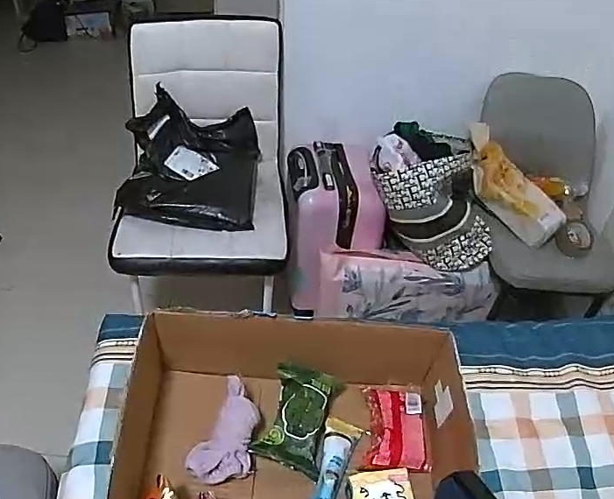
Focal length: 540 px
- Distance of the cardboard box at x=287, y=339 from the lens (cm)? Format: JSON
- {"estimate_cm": 58.2}
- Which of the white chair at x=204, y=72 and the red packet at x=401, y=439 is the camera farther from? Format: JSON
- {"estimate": "white chair"}
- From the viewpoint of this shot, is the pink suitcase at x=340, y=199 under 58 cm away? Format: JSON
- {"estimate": false}
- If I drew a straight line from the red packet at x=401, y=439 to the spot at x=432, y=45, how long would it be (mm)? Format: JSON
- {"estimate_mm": 1117}
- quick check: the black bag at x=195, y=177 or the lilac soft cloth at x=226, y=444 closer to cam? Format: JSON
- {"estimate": "lilac soft cloth"}
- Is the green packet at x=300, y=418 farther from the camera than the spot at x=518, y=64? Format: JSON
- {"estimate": false}
